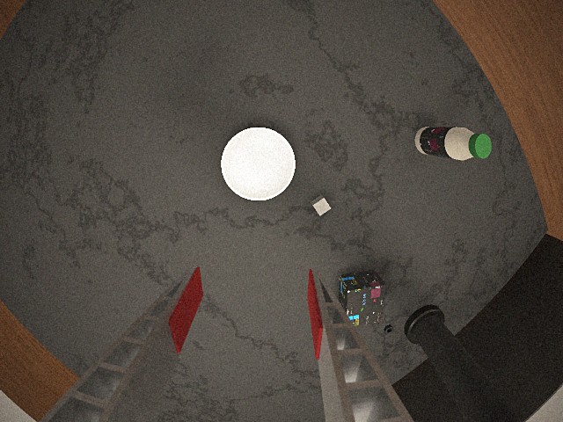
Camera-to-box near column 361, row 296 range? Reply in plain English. That's 0.402 m.
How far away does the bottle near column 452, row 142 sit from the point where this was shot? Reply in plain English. 0.302 m, roughly.
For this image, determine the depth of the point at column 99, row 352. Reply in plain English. 0.475 m or so.
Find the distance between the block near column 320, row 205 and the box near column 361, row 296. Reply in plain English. Around 0.156 m, point to point.
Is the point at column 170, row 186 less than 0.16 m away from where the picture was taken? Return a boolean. False
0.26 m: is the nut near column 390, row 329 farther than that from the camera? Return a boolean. True
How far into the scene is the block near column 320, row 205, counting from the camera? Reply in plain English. 0.395 m, roughly.
